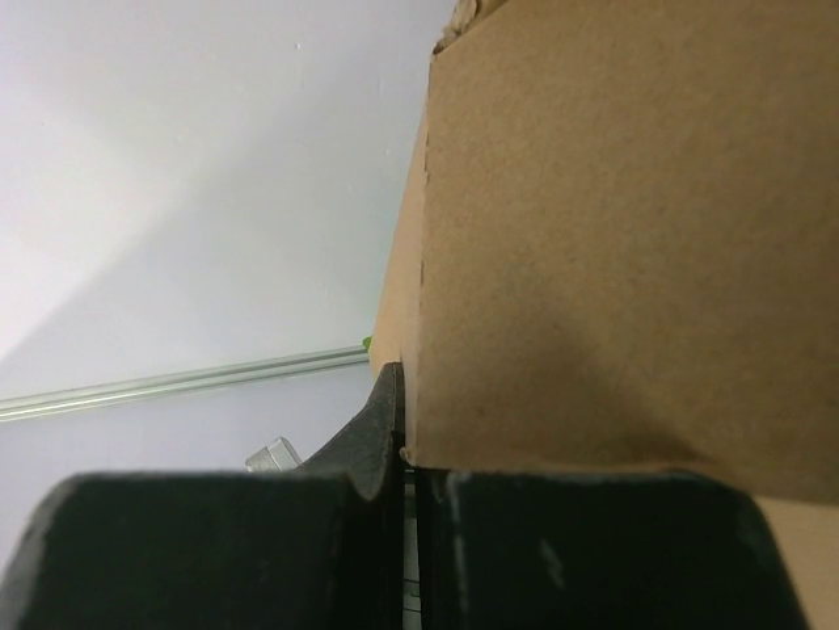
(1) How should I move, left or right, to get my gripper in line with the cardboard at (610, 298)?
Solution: right
